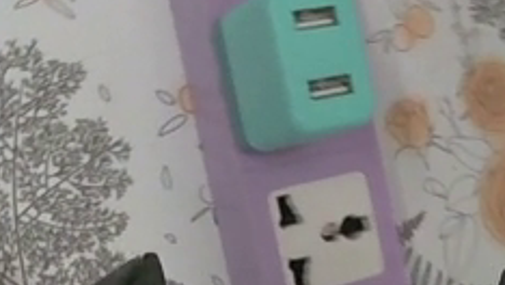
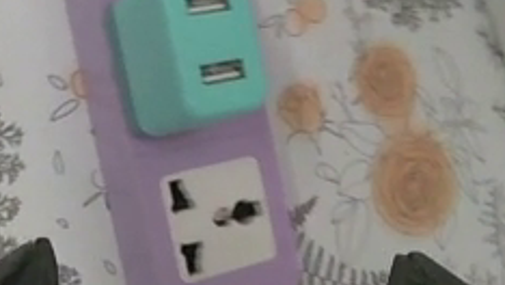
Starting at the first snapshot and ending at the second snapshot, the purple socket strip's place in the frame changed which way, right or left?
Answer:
Left
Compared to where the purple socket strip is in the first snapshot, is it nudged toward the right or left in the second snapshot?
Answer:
Left
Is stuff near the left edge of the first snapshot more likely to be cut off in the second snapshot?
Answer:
Yes
